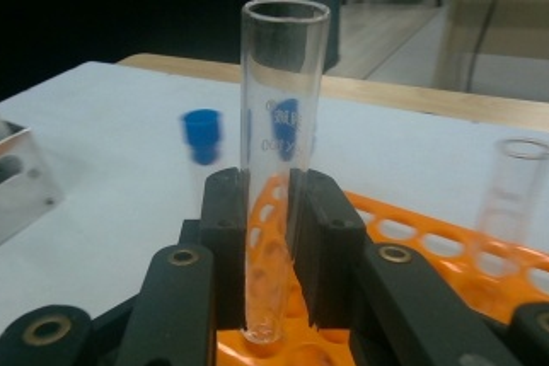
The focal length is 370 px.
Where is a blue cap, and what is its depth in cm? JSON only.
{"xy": [202, 121], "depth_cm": 14.7}
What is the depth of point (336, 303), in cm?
8.4
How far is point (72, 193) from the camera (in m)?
0.346
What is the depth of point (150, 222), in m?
0.299
